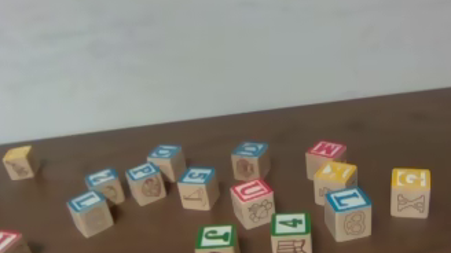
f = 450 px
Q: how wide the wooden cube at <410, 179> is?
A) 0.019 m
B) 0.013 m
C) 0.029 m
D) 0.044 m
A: C)
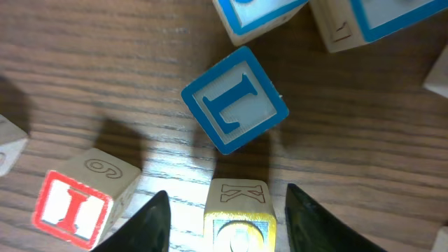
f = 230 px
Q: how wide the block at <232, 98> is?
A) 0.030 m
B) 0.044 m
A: A)
